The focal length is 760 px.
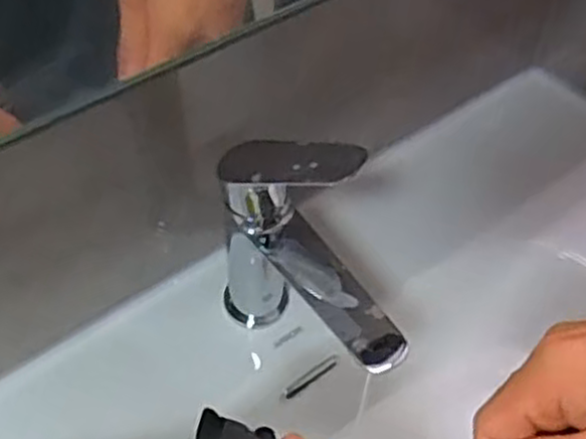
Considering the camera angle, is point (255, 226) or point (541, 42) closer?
point (255, 226)

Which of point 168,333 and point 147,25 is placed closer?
point 147,25

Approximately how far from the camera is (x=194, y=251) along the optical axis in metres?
0.68

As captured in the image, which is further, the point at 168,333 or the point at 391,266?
the point at 391,266

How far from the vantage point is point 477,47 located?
2.429ft

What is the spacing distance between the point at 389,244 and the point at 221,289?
163mm

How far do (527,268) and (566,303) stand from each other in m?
0.04

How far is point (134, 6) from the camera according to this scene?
1.468ft

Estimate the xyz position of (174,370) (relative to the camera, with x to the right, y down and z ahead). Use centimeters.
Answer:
(-9.0, 11.4, 57.7)

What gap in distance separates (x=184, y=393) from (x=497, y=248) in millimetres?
298

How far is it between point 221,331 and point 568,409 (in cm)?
33.5

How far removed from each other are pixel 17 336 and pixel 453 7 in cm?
47.9

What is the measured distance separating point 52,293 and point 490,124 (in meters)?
0.44

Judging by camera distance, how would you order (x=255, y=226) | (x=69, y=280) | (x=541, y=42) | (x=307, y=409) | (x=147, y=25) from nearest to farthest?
(x=147, y=25)
(x=255, y=226)
(x=69, y=280)
(x=307, y=409)
(x=541, y=42)

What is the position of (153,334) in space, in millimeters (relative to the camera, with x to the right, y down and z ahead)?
(-106, 87, 575)

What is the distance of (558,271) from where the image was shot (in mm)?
665

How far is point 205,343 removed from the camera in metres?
0.58

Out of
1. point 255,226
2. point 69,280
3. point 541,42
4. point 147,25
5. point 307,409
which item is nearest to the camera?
point 147,25

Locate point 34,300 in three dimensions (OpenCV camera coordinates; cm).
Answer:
(-18.4, 5.8, 54.0)

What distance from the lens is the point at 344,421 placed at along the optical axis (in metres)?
0.67

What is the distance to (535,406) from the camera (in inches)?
11.92

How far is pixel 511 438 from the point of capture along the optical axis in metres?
0.31

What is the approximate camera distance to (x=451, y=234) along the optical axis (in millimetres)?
675
